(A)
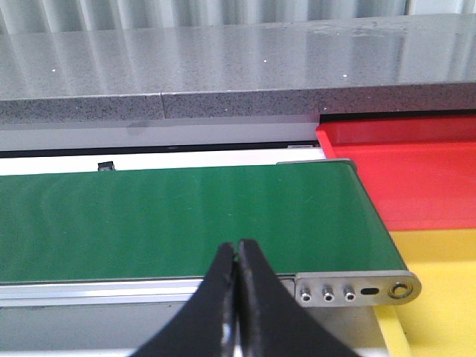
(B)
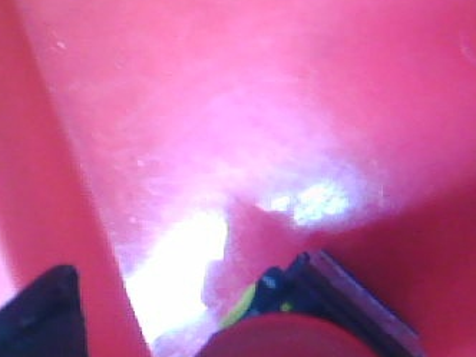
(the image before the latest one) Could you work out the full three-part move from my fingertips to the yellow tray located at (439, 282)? The three-part move needed to put the fingertips on the yellow tray located at (439, 282) is 6.6 inches right, 5.0 inches down and 6.3 inches forward.
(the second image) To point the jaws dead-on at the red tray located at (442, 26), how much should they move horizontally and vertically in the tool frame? Getting the TCP in line with the red tray located at (442, 26) takes 1.3 inches right and 1.2 inches up.
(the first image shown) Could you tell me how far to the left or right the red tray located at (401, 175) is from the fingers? Lining my fingers up with the red tray located at (401, 175) takes a sideways move of 8.0 inches right.
